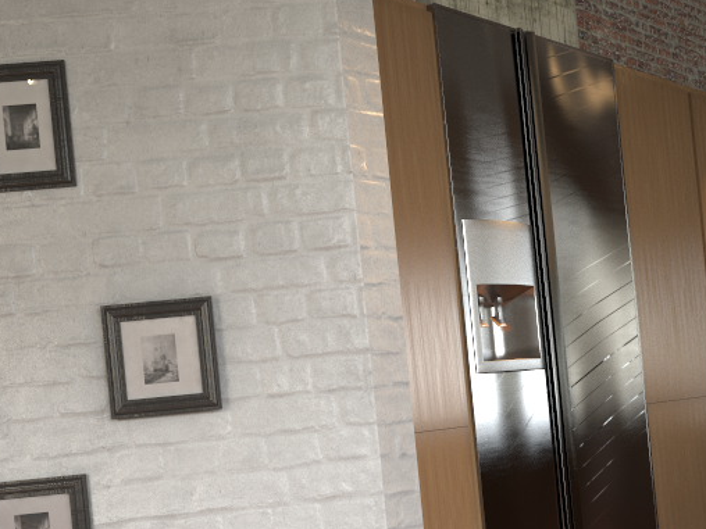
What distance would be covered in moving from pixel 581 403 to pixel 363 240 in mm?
2462

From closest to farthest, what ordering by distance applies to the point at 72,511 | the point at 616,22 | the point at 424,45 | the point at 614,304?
the point at 72,511, the point at 424,45, the point at 614,304, the point at 616,22

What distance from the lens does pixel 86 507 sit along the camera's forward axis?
3724 millimetres

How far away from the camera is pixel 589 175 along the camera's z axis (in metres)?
6.26

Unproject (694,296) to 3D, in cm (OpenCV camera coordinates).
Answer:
(196, 18, 698)

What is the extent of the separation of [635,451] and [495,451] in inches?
48.6

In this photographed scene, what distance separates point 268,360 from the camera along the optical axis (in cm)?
378

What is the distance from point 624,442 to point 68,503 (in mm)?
3309

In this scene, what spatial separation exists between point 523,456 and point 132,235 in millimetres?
2385

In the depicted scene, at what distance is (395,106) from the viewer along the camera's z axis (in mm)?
5206

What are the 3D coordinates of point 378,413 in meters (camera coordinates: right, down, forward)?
(0.08, 0.45, 3.76)

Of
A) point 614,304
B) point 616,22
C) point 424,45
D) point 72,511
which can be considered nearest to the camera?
point 72,511

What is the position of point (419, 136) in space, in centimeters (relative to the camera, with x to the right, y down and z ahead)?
(28, -54, 529)

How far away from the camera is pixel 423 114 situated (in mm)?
5337

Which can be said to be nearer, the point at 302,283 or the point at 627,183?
the point at 302,283

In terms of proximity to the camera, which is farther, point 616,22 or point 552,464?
point 616,22

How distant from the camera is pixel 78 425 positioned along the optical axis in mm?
3770

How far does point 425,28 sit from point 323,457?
7.76 ft

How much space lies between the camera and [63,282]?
3.82 m

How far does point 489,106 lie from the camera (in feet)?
18.7

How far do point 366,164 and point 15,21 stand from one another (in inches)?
44.1

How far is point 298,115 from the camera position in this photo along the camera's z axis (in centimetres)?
386

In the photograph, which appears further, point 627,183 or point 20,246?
point 627,183
